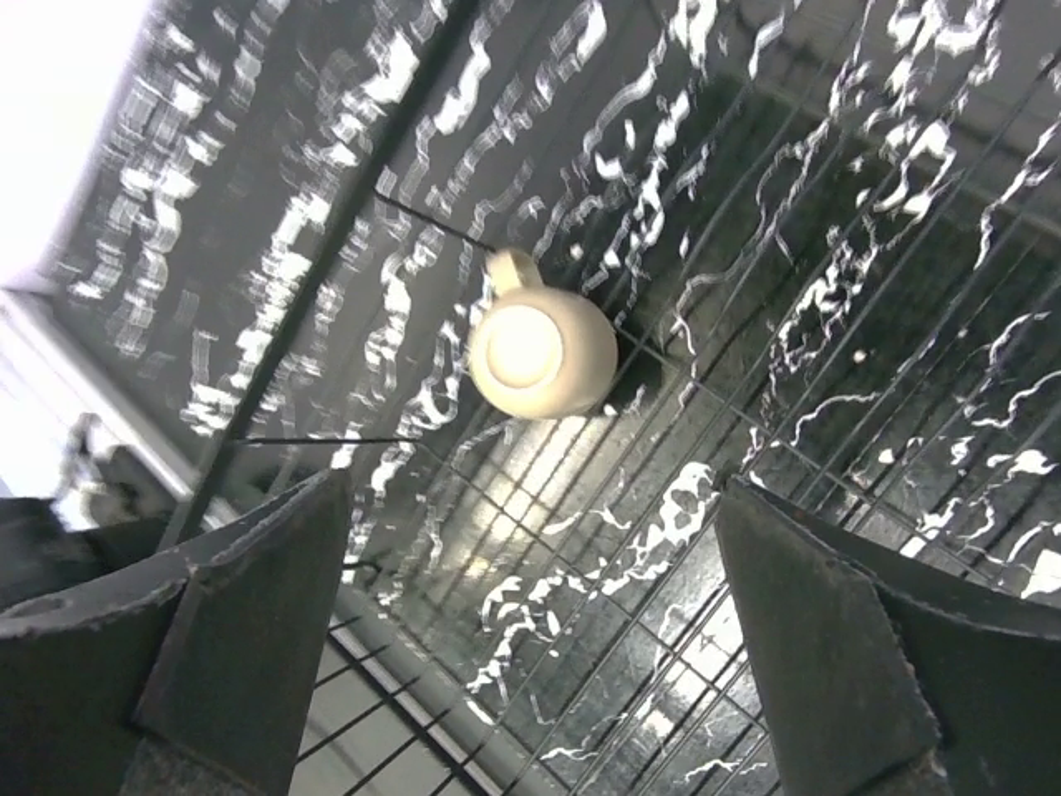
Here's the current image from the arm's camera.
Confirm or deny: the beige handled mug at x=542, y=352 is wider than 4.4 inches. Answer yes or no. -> no
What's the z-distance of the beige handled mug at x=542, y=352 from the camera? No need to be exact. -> about 11 inches
